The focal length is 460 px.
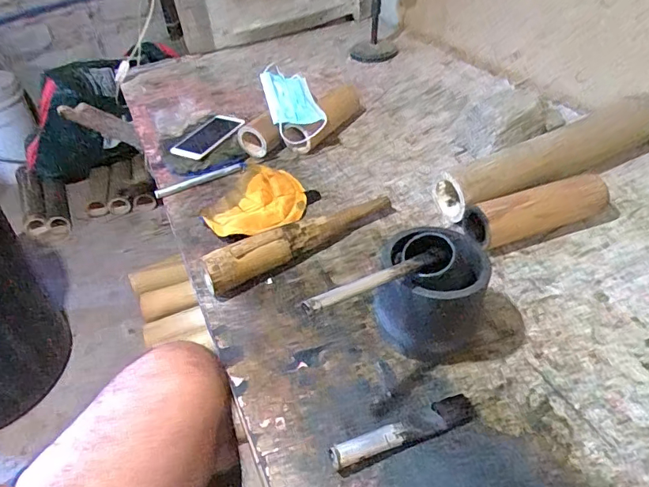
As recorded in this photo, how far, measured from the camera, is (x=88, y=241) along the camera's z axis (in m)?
1.43

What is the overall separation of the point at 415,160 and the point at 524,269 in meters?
0.27

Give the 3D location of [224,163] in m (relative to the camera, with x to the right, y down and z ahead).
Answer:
(-0.164, -0.132, 0.751)

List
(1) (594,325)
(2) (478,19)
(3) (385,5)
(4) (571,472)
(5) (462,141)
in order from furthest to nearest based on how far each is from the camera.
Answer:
(3) (385,5), (2) (478,19), (5) (462,141), (1) (594,325), (4) (571,472)

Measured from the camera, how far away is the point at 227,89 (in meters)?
1.02

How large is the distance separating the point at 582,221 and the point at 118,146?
1.35m

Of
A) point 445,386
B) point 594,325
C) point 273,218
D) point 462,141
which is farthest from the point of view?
point 462,141

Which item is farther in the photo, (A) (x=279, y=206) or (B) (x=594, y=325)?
(A) (x=279, y=206)

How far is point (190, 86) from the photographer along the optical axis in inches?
39.57

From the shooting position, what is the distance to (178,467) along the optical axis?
0.40 metres

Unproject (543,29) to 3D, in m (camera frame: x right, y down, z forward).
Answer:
(0.404, -0.397, 0.891)

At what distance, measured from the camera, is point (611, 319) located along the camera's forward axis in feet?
1.75

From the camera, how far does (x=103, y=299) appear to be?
1.28 metres

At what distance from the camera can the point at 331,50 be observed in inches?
44.84

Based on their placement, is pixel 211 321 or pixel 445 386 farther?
pixel 211 321

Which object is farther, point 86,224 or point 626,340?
point 86,224

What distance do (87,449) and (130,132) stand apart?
0.83m

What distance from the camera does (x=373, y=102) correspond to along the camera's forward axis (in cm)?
94.3

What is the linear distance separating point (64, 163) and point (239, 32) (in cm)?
82.3

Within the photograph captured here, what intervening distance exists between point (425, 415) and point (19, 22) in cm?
166.7

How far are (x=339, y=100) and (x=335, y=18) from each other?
1.738ft

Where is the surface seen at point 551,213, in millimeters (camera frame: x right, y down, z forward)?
(279, -37, 595)

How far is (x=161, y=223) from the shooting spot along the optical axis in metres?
1.46
